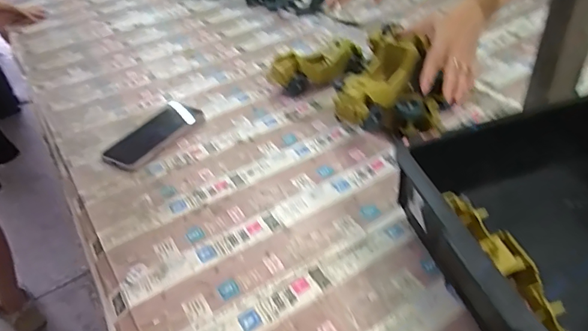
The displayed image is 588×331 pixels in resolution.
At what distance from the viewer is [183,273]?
1.660 feet

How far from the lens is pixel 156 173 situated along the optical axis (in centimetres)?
65.3

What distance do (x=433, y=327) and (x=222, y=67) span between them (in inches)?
25.14

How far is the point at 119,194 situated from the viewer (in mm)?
625

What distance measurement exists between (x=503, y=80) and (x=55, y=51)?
3.033 feet

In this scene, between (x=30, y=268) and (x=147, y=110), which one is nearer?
(x=147, y=110)

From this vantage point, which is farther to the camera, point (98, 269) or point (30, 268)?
point (30, 268)

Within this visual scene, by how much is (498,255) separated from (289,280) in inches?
8.24

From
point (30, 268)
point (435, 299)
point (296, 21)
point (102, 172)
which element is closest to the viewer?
point (435, 299)

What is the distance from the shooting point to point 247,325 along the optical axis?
1.481ft

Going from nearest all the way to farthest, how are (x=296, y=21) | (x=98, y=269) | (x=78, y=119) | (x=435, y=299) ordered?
(x=435, y=299), (x=98, y=269), (x=78, y=119), (x=296, y=21)

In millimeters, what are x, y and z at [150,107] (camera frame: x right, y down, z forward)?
(-251, -102, 806)

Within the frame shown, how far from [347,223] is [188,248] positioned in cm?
18.8

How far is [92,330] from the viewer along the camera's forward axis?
4.154 ft

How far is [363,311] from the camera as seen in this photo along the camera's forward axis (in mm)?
453

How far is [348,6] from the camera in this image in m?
1.034

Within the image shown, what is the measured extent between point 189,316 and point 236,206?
0.158m

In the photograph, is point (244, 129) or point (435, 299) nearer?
point (435, 299)

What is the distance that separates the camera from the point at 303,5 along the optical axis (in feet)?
3.696

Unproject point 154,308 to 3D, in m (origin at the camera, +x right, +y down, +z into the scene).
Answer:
(-0.144, 0.147, 0.475)

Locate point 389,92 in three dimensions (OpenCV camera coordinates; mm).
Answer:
(128, -98, 607)

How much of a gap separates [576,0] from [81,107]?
0.775 metres

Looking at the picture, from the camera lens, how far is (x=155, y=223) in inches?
22.55
